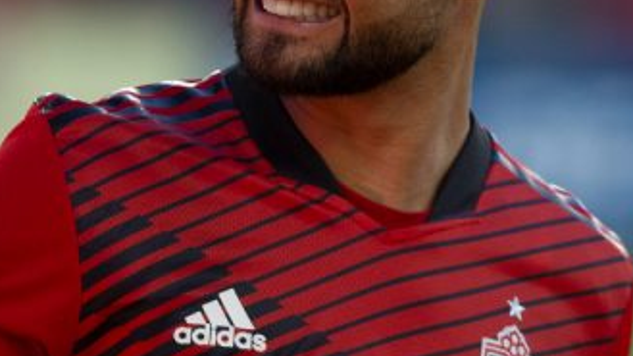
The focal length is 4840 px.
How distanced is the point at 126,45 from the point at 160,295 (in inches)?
778

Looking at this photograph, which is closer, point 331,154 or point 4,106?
point 331,154

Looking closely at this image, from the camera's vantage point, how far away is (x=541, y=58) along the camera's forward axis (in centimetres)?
2570

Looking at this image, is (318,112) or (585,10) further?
(585,10)

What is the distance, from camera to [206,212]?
254 inches

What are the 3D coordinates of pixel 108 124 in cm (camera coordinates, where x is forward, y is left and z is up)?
(646, 28, 7)

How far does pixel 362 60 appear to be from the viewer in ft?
21.1

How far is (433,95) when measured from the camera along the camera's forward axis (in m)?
6.91

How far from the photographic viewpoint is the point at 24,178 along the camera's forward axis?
20.4 feet

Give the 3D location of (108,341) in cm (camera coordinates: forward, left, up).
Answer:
(621, 27, -21)

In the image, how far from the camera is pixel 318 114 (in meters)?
6.80

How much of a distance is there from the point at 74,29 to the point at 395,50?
19.7m

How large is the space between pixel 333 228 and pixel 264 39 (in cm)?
36

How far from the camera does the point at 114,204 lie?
6295 mm

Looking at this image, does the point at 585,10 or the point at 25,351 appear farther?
the point at 585,10

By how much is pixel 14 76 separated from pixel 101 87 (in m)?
0.59

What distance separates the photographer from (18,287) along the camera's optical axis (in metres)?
6.05

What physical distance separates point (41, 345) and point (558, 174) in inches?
767

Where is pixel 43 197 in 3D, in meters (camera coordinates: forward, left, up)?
(6.19, 0.35, -0.02)

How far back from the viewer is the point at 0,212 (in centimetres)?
613

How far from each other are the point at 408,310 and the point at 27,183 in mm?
629
